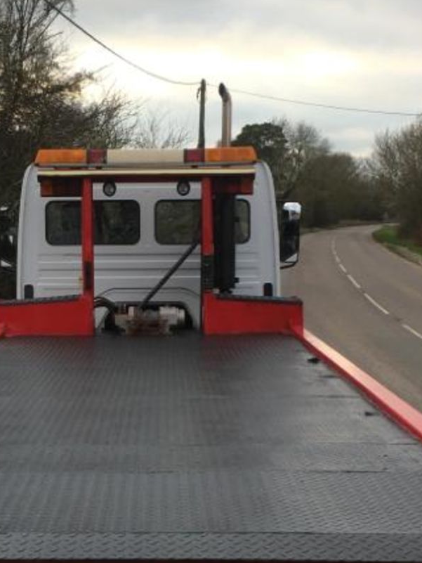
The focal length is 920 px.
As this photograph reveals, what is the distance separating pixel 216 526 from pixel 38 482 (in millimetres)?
751

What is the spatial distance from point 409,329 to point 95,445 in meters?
18.6

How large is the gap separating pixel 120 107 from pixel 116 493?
22832 mm

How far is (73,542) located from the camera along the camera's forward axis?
2.56 metres

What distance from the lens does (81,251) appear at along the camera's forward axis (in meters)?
8.01

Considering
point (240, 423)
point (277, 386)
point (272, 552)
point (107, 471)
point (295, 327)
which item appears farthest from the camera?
point (295, 327)

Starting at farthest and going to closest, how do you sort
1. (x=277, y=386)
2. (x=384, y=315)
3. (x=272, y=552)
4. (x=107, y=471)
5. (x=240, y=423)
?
(x=384, y=315) > (x=277, y=386) > (x=240, y=423) > (x=107, y=471) > (x=272, y=552)

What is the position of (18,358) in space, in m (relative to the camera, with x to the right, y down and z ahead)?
(-1.27, 0.51, 5.93)

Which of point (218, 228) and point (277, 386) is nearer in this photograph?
point (277, 386)

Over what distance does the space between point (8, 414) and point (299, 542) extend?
2042 millimetres

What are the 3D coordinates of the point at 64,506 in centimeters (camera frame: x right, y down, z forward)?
(-47, 72, 287)

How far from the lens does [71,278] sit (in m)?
8.05

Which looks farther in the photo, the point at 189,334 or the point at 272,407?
the point at 189,334

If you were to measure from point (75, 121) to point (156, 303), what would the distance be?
16447mm

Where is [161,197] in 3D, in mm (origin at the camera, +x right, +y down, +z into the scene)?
(-438, -720, 8094)

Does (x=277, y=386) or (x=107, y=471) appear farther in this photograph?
(x=277, y=386)

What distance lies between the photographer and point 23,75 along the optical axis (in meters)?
22.4

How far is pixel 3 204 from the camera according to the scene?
20868mm

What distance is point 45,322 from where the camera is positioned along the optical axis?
716 cm

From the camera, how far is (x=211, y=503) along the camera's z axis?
2920mm

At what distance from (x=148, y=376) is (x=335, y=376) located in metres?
1.07

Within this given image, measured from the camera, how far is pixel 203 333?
7371 millimetres

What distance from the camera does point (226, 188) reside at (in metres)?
7.87
